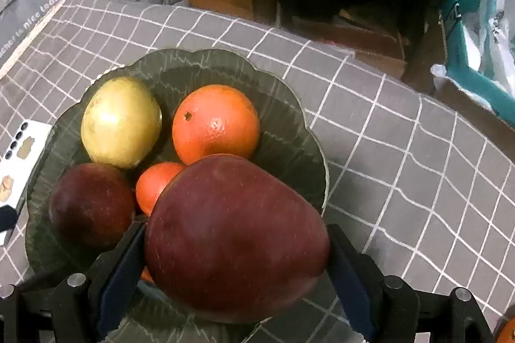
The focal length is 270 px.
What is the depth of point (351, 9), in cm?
60.1
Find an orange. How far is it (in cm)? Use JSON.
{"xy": [215, 119], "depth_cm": 17.3}
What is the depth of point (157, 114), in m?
0.21
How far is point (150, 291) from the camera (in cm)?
18.5
